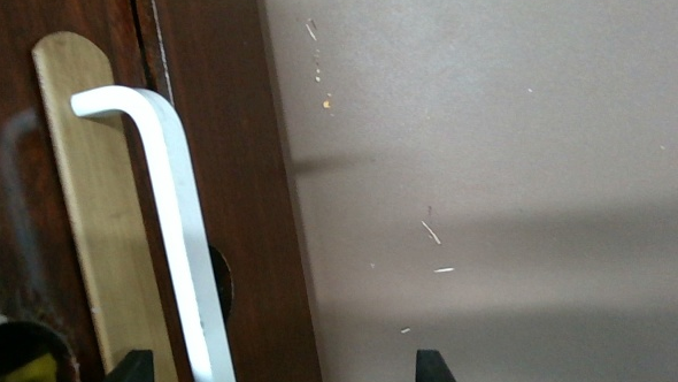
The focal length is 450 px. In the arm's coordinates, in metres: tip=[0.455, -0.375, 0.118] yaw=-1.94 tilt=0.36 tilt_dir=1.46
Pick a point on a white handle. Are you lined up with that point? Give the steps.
White handle: pixel (155, 119)
Spot straight below the gripper: (366, 256)
Offset right in the image ≈ -0.027 m
Offset up in the image ≈ 0.089 m
Image right, in the arm's axes = (cos(yaw), sin(yaw)) = (cos(-1.94), sin(-1.94)) = (-0.361, -0.933)
Image up, in the arm's axes = (-sin(yaw), cos(yaw)) = (0.933, -0.361)
Move = offset right × image right + offset up × image up = -0.027 × (-0.361, -0.933) + 0.089 × (0.933, -0.361) = (0.093, -0.007) m
Goal = tip + move = (0.455, -0.375) + (0.093, -0.007) = (0.548, -0.382) m
Distance to move = √(0.093² + (-0.007)²) = 0.093 m
Lined up (within 0.02 m)? 0.093 ≥ 0.02, so no
